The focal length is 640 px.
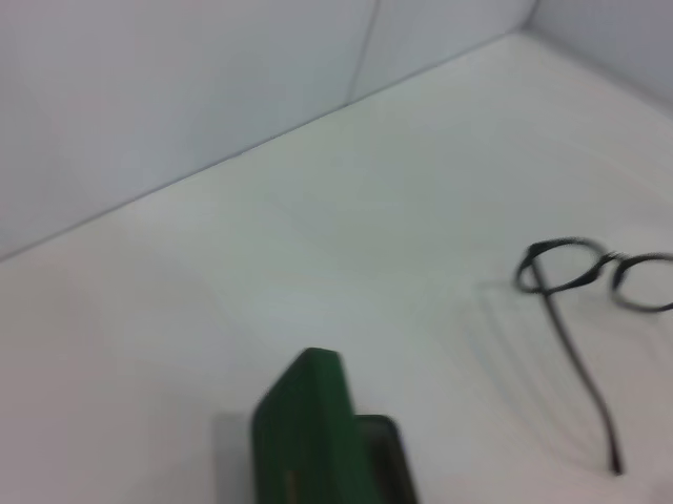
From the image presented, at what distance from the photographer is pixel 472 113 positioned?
2.050ft

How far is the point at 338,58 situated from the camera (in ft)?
1.67

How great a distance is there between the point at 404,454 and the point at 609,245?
293 millimetres

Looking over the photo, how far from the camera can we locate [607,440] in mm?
385

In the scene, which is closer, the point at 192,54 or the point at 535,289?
the point at 192,54

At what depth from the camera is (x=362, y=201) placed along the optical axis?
485 mm

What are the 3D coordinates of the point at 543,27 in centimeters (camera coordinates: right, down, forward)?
(26.9, -28.7, 81.4)

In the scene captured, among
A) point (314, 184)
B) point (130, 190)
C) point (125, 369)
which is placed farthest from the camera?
point (314, 184)

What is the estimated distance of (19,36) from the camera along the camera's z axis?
0.28 m

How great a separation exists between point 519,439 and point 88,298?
25.7 centimetres

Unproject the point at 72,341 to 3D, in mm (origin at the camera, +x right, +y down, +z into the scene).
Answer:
(-136, 46, 340)

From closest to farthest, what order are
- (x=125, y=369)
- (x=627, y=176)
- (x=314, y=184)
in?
(x=125, y=369) < (x=314, y=184) < (x=627, y=176)

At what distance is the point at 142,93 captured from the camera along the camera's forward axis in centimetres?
36.1

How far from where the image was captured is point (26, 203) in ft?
1.14

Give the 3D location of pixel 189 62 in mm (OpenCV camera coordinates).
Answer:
(-81, -113, 376)

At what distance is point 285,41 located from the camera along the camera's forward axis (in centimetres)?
43.7

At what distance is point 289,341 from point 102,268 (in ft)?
0.39

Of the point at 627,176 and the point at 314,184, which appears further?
the point at 627,176

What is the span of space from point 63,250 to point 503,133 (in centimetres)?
41.3

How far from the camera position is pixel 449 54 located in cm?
69.2

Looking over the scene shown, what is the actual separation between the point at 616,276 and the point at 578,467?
18.6 centimetres

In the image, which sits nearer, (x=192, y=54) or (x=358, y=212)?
(x=192, y=54)

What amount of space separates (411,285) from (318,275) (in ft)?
0.22
